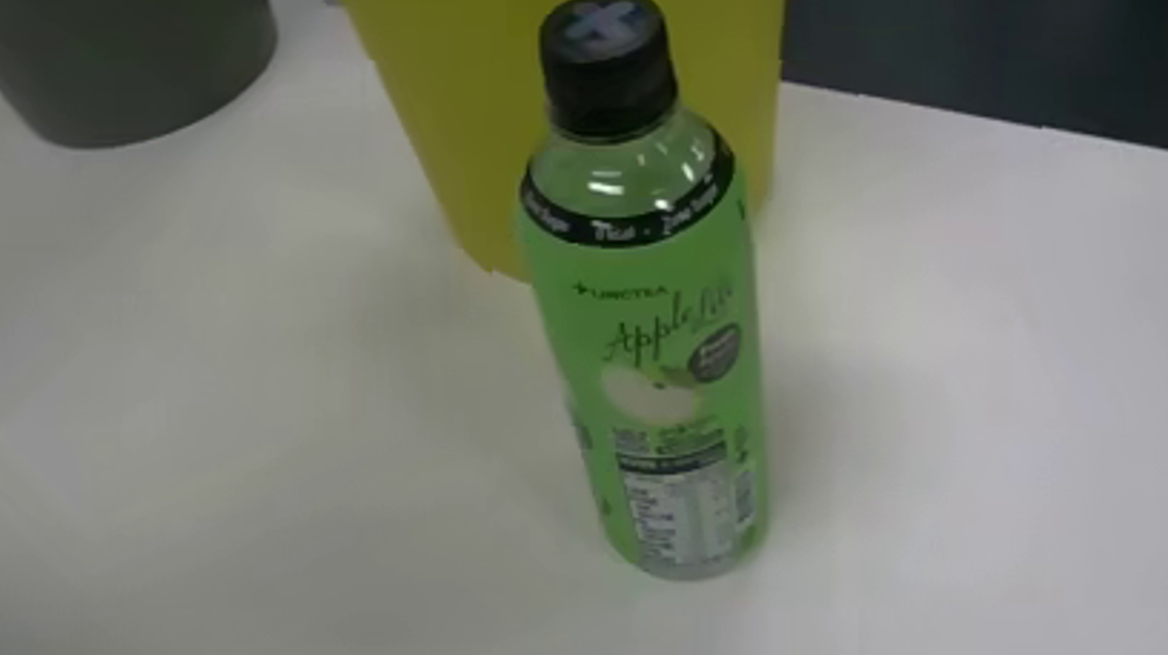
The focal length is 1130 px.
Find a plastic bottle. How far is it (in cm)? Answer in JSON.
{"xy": [636, 244], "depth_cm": 27.5}
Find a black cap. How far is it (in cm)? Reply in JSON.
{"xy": [608, 61], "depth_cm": 25.0}
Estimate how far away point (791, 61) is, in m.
1.75
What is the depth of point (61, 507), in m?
0.47
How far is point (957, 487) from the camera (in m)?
0.41
